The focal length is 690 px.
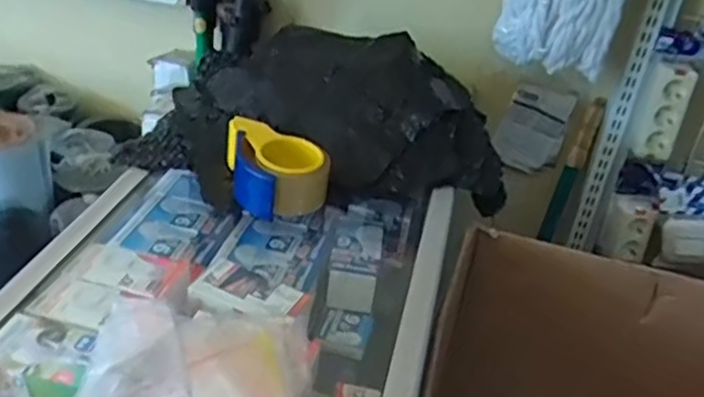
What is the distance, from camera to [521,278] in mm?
950

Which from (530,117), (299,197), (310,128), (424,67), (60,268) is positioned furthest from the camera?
(530,117)

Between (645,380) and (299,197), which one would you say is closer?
(299,197)

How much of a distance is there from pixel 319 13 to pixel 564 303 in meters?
0.720

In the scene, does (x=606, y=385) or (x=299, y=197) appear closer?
(x=299, y=197)

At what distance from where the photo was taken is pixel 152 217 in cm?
88.4

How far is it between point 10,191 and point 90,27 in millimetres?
543

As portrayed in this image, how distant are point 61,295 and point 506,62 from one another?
0.830 meters

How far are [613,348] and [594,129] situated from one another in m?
0.473

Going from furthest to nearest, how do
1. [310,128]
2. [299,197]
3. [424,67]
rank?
[424,67]
[310,128]
[299,197]

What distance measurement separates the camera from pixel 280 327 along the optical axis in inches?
23.34

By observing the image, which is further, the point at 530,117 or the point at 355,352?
the point at 530,117

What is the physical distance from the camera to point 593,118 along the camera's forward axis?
50.91 inches

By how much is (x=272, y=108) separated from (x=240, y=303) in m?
0.371

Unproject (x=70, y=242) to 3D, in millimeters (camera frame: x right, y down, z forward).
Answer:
(-298, 47, 736)

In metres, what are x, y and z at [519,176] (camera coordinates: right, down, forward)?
(0.341, -0.046, 1.410)

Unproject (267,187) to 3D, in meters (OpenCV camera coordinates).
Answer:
(-0.094, -0.012, 0.773)

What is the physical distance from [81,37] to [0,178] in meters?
0.553

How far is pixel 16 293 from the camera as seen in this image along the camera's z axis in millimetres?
655

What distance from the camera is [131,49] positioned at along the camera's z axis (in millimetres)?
1473

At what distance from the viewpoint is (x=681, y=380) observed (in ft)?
3.212

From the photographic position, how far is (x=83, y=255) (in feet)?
2.405

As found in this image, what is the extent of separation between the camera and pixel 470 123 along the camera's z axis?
99.3 cm
